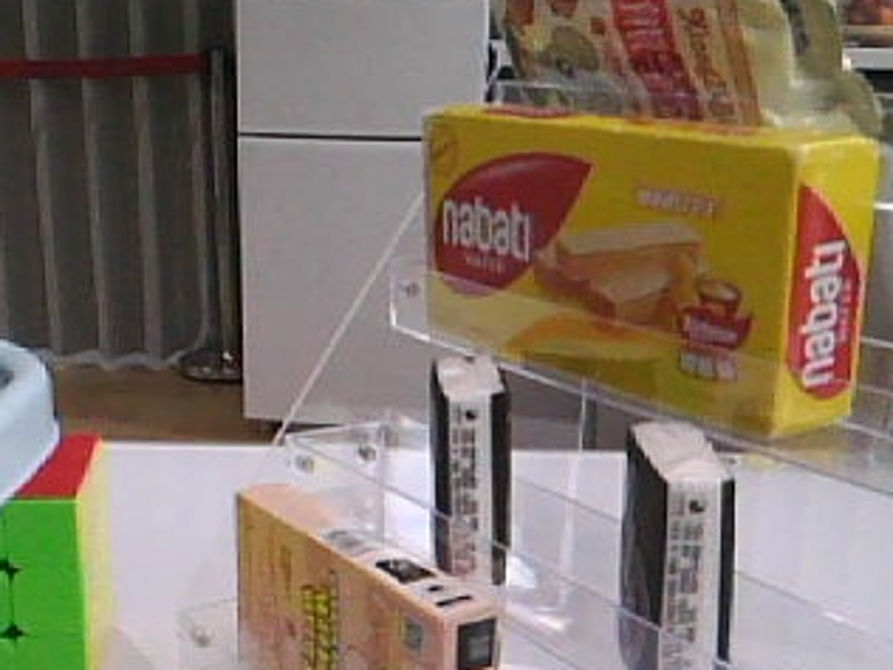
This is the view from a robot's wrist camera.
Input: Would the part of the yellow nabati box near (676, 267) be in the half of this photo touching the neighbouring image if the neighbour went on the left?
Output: no
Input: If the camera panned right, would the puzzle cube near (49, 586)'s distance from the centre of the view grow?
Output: yes
